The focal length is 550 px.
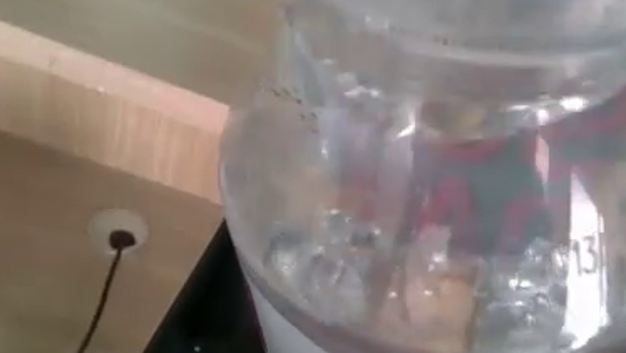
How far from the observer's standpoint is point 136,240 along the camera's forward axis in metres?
0.600

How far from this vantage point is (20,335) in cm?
49.5

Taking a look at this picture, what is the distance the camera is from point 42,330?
50.4 centimetres

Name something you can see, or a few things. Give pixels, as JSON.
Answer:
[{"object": "clear plastic water bottle", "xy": [476, 199]}]

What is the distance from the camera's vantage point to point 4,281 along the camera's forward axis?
0.522 metres
